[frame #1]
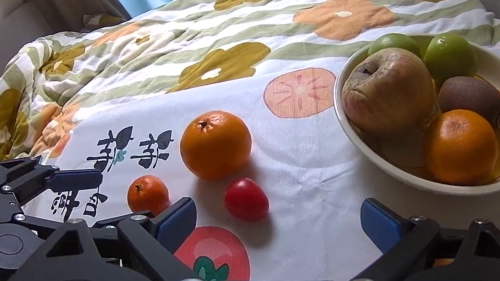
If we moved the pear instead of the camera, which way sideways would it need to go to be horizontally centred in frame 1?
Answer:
left
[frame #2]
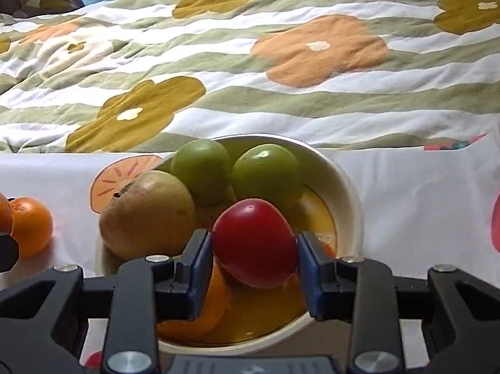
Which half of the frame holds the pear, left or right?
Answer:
left
